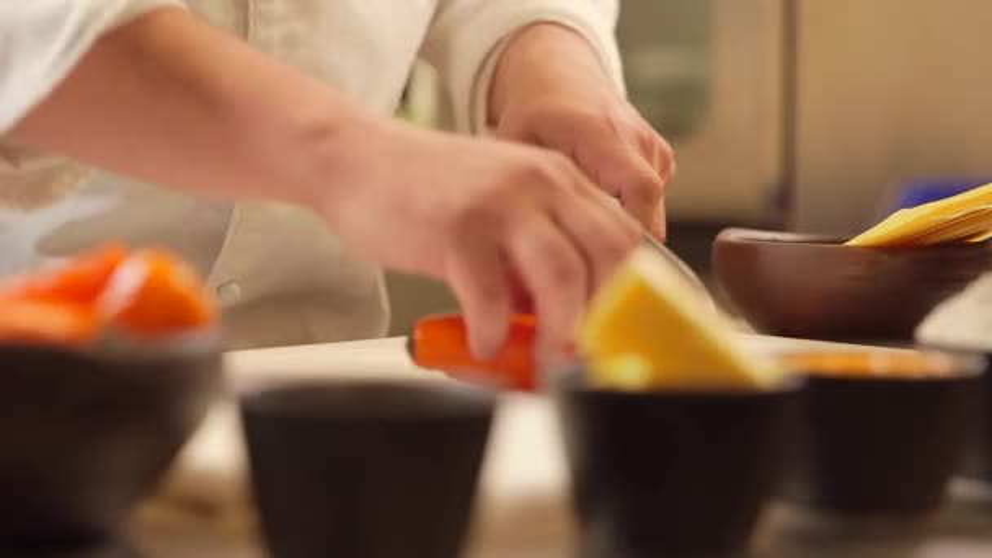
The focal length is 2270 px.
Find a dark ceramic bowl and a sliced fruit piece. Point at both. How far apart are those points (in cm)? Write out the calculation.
Dark ceramic bowl: pixel (883, 438), depth ≈ 87.8 cm
Sliced fruit piece: pixel (664, 333), depth ≈ 82.6 cm
Difference in the image plane ≈ 9.8 cm
Depth difference = 87.8 - 82.6 = 5.2 cm
Distance = √(difference in the image plane² + depth difference²) = √(9.8² + 5.2²) = 11.1 cm
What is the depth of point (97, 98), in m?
1.104
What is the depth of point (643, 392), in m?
0.804
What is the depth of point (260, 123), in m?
1.091
